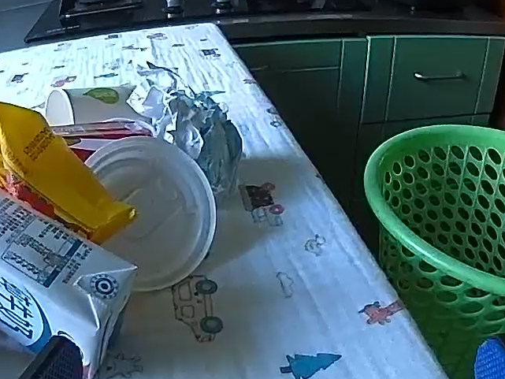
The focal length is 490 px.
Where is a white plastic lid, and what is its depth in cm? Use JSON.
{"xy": [168, 238], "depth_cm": 30.5}
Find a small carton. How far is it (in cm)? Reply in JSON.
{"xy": [28, 270], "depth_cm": 19.7}
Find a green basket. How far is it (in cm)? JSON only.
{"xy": [501, 234], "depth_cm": 55.7}
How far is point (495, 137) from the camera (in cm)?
51.7
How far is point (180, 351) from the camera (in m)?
0.255
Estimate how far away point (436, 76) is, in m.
1.070
